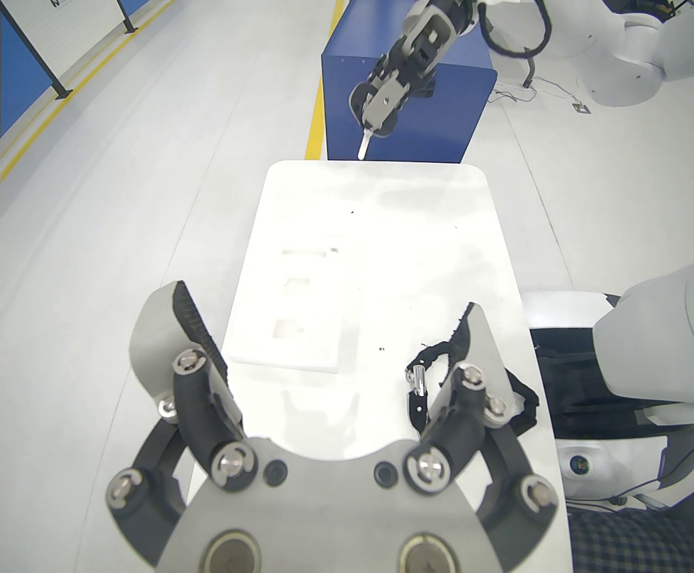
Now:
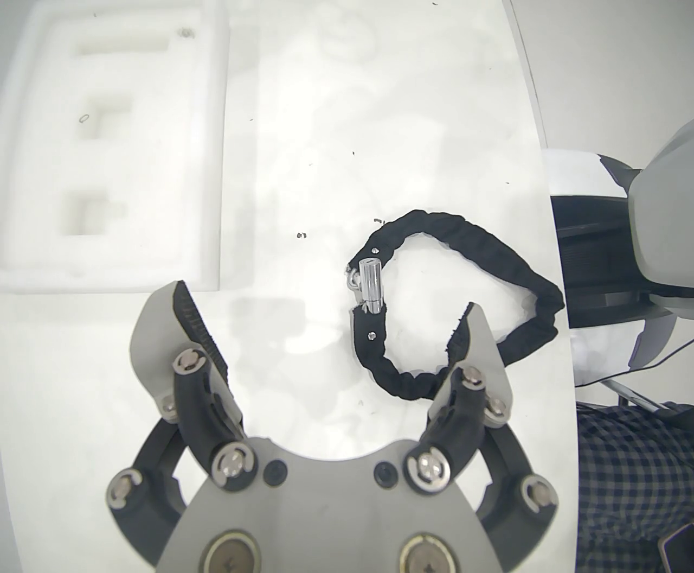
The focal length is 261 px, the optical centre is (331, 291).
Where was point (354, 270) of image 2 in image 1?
[410, 371]
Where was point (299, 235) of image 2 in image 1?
[380, 349]
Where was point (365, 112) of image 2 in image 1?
[417, 287]
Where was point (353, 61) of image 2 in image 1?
[411, 260]
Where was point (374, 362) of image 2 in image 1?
[420, 425]
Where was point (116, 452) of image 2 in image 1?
hidden
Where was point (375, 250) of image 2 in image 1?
[421, 361]
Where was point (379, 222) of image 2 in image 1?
[424, 346]
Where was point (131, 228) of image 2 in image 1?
[305, 338]
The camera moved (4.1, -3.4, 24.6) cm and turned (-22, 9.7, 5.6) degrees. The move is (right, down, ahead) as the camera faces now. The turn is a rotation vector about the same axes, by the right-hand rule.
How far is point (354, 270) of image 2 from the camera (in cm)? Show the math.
Match in image 1: (410, 371)
Lens distortion: small
Without the rotation = (410, 371) rotated by (22, -9.7, -5.6) degrees = (363, 262)
Shift in x = 363 - 354 = 9 px, too small to triangulate
Depth by eye ~ 25.1 cm
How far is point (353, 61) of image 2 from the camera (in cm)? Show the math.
Match in image 1: (411, 260)
Lens distortion: too large to triangulate
Depth by eye ~ 28.3 cm
